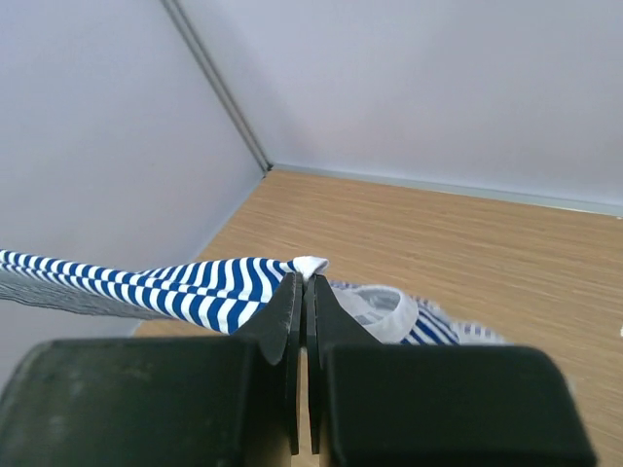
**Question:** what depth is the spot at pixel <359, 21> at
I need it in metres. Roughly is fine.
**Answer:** 0.60m

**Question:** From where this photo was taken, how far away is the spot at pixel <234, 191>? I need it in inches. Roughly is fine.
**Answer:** 41in

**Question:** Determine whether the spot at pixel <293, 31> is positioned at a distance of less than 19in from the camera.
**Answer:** no

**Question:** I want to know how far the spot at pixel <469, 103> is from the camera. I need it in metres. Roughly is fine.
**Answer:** 0.61m

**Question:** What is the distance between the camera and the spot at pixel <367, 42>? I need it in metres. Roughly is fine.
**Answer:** 0.62m

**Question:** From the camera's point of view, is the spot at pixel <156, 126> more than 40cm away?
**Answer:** yes

